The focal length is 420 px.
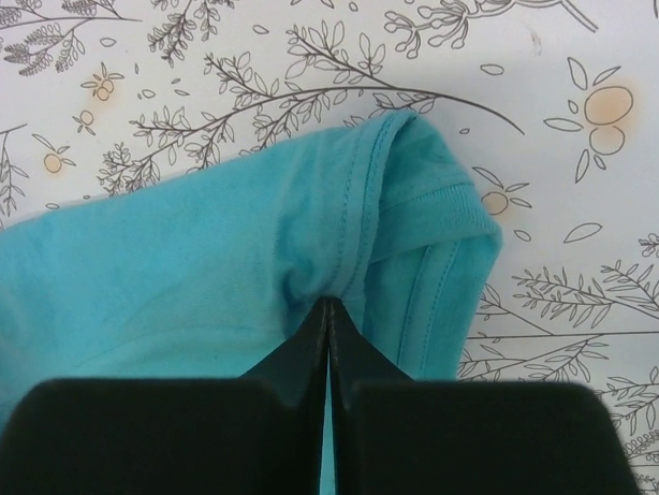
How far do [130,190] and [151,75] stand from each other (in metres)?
0.046

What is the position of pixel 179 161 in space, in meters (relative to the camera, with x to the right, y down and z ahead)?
(-0.058, -0.033, 0.163)

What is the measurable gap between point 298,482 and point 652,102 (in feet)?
0.456

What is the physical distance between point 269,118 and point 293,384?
0.104 meters

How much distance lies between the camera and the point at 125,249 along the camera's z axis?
0.556 ft

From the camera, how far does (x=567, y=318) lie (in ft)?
0.473

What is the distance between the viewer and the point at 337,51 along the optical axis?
0.455 ft

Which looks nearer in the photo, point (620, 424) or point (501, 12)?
point (501, 12)

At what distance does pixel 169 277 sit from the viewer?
0.164 metres

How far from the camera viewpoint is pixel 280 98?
0.147 metres

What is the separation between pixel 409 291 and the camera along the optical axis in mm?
147

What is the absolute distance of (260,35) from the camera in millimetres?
144

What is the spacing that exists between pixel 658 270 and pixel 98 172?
0.209 meters

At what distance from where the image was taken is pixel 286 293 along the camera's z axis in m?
0.144

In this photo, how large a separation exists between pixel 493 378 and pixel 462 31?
0.120m

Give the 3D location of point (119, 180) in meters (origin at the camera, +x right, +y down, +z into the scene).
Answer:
(-0.086, -0.027, 0.172)

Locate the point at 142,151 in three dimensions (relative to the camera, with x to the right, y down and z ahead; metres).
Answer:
(-0.074, -0.038, 0.166)

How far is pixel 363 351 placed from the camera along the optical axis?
0.095 metres

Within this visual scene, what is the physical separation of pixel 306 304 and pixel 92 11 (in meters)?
0.133

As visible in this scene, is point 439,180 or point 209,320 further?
point 209,320
